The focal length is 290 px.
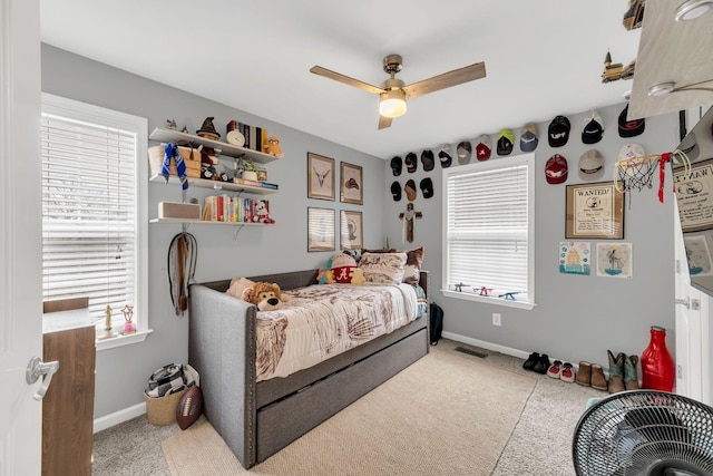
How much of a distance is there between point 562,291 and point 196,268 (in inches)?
133

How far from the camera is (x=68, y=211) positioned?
187 centimetres

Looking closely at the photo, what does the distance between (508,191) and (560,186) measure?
0.49 meters

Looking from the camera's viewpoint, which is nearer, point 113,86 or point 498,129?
point 113,86

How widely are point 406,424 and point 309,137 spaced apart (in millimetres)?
2888

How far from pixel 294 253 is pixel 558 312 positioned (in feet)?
9.06

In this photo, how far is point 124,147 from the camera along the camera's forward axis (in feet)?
6.80

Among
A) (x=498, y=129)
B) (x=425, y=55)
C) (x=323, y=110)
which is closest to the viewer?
(x=425, y=55)

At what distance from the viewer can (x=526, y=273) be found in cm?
308

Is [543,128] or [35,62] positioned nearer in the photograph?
[35,62]

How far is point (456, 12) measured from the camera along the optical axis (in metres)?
1.50

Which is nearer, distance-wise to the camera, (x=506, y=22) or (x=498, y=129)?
(x=506, y=22)

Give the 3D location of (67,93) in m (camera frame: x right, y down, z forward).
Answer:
(-1.85, -0.92, 1.84)

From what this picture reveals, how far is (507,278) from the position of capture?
323 cm

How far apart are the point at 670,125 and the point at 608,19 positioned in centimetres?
143

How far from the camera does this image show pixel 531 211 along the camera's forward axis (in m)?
3.01

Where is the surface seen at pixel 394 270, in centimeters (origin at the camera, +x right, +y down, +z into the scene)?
(42, 35, 315)

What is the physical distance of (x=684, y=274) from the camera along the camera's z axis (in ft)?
5.92

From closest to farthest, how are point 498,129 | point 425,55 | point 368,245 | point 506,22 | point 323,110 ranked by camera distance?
point 506,22 < point 425,55 < point 323,110 < point 498,129 < point 368,245

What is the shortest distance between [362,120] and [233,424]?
2687 mm

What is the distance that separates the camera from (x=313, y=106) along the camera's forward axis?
2.57 meters

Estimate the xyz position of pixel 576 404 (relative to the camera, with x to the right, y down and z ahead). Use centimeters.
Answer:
(172, 129, 224)

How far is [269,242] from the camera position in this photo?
292 centimetres
